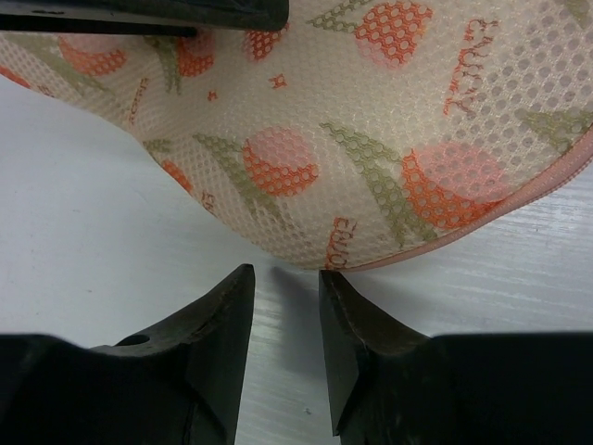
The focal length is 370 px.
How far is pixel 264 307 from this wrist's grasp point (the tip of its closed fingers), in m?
0.022

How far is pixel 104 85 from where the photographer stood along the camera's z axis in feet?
0.494

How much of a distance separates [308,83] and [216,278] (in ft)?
0.312

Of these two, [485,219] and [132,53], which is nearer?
[485,219]

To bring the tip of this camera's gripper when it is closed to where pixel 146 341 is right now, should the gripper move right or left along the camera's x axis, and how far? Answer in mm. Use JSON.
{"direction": "left", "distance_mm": 25}

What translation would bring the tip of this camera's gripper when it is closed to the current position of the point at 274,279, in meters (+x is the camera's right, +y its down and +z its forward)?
(-0.005, 0.004, 0.010)

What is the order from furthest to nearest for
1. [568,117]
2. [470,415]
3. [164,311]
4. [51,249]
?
1. [51,249]
2. [164,311]
3. [568,117]
4. [470,415]

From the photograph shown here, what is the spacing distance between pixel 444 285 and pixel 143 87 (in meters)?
0.143

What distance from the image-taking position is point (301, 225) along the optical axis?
0.117 m

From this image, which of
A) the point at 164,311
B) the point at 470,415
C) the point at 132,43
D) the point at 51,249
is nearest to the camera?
the point at 470,415

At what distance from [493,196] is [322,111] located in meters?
0.055

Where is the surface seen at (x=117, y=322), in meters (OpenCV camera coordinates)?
(-0.090, 0.048, 0.182)

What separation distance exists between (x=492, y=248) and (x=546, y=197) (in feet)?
0.085

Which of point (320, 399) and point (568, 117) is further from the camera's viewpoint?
point (320, 399)

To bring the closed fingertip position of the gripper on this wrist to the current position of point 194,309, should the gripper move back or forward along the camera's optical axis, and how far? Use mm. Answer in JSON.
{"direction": "back", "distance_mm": 53}

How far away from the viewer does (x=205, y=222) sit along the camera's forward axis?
0.556 ft

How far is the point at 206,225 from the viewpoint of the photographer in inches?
6.66

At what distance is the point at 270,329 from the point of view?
15.9 cm

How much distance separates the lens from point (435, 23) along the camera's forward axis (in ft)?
0.332

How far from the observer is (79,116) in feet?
0.629

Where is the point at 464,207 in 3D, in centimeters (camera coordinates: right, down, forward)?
(4.6, -0.5, 10.0)

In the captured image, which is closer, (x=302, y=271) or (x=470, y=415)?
(x=470, y=415)

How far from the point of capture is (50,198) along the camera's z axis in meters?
0.195

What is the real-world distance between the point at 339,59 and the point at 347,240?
5.6cm

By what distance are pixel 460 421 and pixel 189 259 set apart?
155 millimetres

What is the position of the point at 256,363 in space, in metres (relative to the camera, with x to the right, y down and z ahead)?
(-0.019, 0.061, 0.161)

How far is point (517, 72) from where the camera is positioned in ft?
0.311
